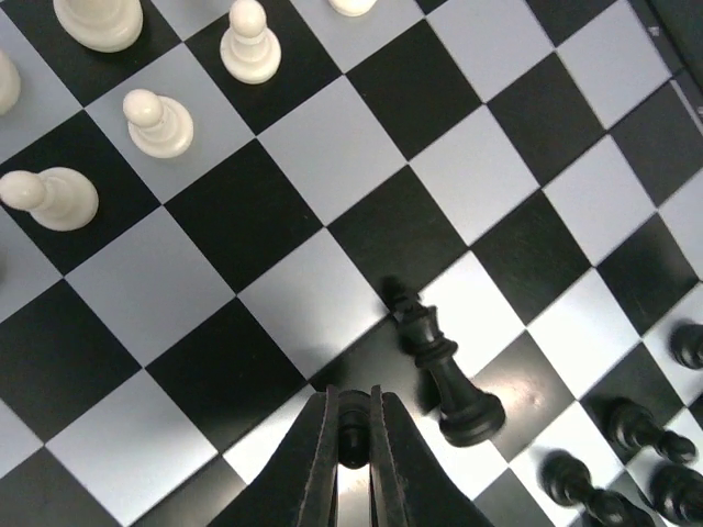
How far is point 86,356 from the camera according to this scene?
11.4 cm

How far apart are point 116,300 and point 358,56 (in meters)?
0.096

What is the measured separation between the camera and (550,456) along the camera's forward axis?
140 millimetres

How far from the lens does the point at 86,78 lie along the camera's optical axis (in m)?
0.111

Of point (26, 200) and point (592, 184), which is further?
point (592, 184)

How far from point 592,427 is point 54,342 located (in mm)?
165

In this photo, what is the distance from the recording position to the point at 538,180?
13.7cm

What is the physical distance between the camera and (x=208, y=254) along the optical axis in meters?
0.118

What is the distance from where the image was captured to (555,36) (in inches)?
5.41

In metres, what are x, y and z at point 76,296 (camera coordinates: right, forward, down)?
(-0.073, 0.113, 0.008)

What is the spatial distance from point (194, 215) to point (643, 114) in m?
0.149

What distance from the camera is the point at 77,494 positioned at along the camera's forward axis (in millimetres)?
114

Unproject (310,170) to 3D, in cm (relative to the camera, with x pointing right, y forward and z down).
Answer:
(-1.2, 12.3, -2.7)

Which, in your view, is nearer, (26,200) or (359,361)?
(26,200)

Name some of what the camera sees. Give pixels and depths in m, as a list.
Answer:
- small black pawn (354, 430): 0.099 m
- black king (445, 368): 0.120 m

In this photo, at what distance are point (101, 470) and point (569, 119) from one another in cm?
17.4

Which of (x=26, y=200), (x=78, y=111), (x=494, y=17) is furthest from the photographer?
(x=494, y=17)

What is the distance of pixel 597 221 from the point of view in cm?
14.2
